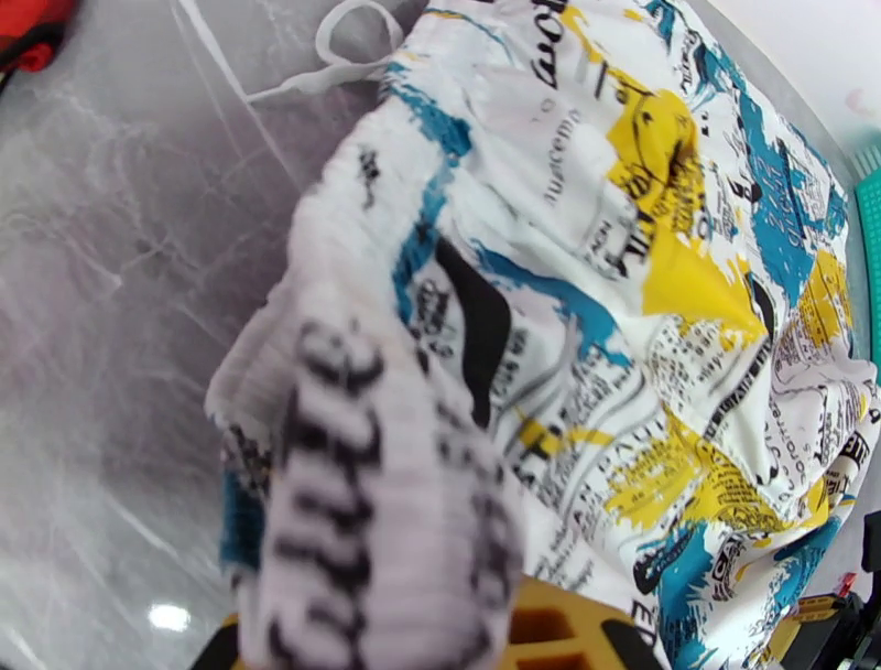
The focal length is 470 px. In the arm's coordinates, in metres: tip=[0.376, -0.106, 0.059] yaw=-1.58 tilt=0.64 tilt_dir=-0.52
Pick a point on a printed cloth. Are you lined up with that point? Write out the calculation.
Printed cloth: at (564, 276)
Going straight down, the gripper lands at: (374, 508)
Error right in the picture ≈ 0.050 m
Error up in the picture ≈ 0.072 m
Picture right, in the arm's axes = (cos(yaw), sin(yaw)) = (cos(-1.58), sin(-1.58)) = (-0.009, -1.000)
Picture up, in the arm's axes = (-sin(yaw), cos(yaw)) = (1.000, -0.009)
Move = error right · picture right + error up · picture up = 0.050 · (-0.009, -1.000) + 0.072 · (1.000, -0.009) = (0.072, -0.051) m
Goal = tip + move = (0.376, -0.106) + (0.072, -0.051) = (0.448, -0.157) m
Distance to move = √(0.072² + (-0.051)²) = 0.088 m
Lined up (within 0.02 m)? 0.088 ≥ 0.02, so no
